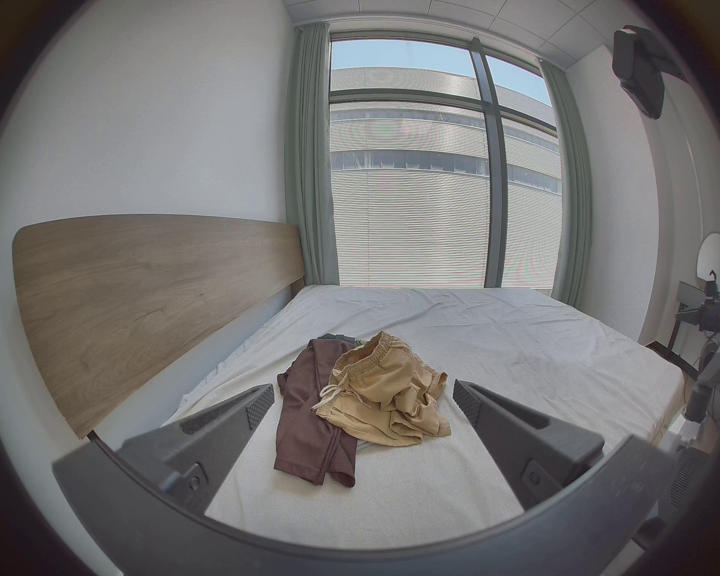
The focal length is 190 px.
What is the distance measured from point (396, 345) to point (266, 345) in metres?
0.500

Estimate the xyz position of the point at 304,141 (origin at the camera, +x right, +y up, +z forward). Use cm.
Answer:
(-40.5, 107.6, 118.5)

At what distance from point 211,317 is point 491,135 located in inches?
89.35

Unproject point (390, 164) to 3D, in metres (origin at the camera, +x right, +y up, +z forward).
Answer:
(0.248, 0.996, 1.389)

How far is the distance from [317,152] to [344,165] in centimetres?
27.6

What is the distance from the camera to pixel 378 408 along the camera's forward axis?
14.85 inches

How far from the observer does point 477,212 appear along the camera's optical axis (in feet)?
4.745

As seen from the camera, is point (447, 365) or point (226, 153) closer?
point (447, 365)

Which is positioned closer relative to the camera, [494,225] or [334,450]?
[334,450]

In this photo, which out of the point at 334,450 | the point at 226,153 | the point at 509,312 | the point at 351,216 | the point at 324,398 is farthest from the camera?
the point at 351,216

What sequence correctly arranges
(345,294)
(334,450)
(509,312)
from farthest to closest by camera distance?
1. (345,294)
2. (509,312)
3. (334,450)

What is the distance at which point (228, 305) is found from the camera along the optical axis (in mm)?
634

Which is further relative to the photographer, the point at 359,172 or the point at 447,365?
the point at 359,172

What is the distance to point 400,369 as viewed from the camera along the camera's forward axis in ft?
1.245

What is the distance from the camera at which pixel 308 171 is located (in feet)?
4.075

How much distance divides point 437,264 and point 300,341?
128.5 centimetres

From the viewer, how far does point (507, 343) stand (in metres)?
0.638

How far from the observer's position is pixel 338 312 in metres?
0.986

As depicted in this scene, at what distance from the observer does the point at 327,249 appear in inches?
56.13

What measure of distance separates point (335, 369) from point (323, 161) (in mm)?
1364

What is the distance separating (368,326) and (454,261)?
3.679 feet

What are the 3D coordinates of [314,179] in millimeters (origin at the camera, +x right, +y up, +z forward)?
(-327, 788, 1272)

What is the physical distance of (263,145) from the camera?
938 mm
